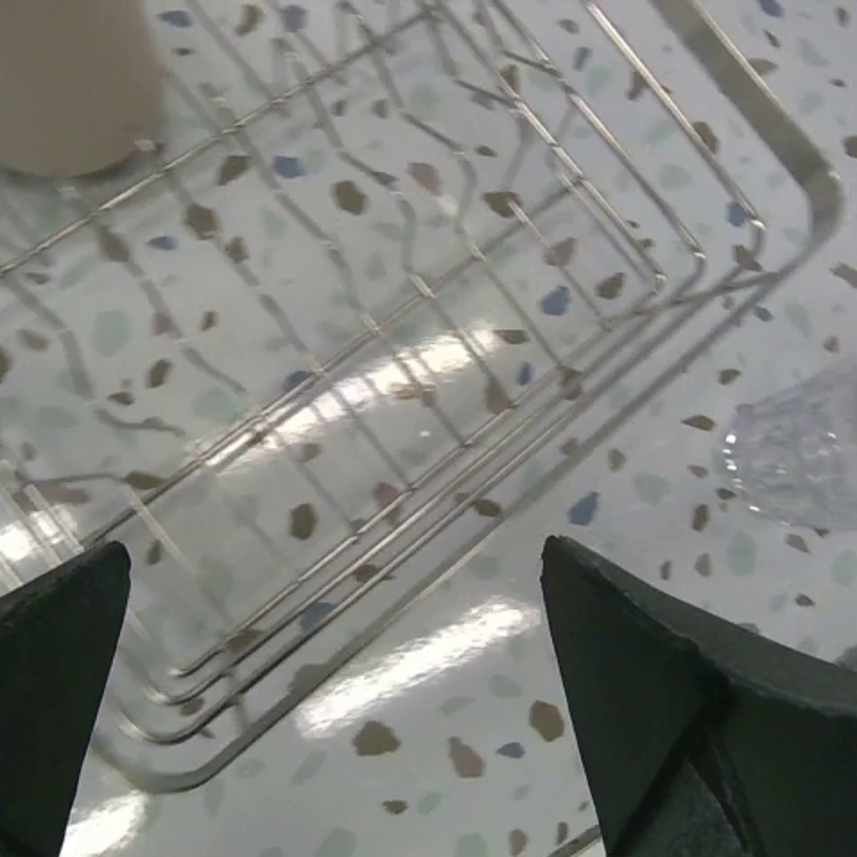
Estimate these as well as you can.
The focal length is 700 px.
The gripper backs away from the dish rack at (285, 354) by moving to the right.
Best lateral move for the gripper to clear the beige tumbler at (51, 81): right.
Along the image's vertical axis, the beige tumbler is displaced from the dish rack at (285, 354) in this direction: up.
